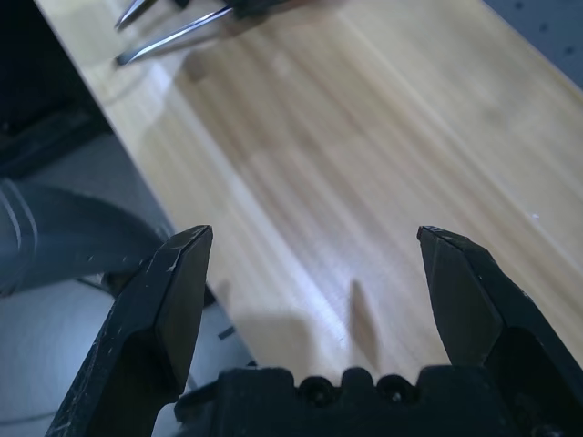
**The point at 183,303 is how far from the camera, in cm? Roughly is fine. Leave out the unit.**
9

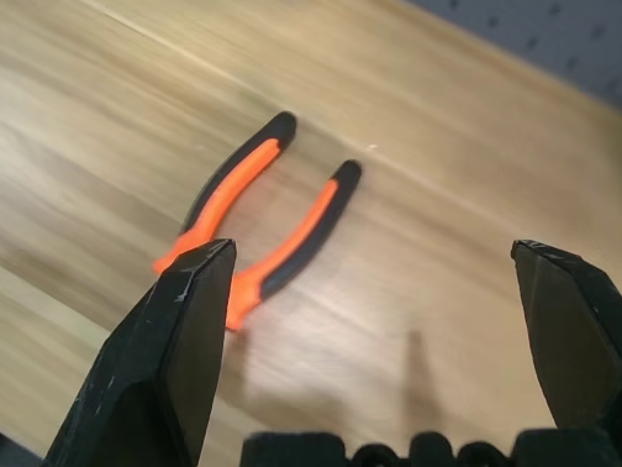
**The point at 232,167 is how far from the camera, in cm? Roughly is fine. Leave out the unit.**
23

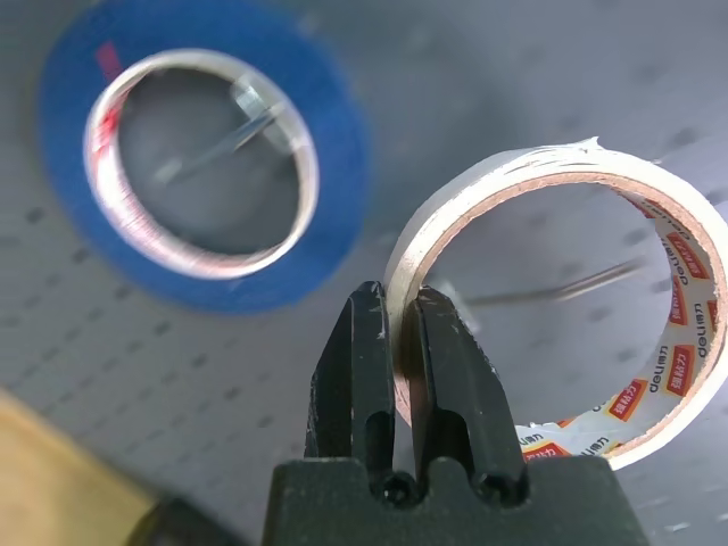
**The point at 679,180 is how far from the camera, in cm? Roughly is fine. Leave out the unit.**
11

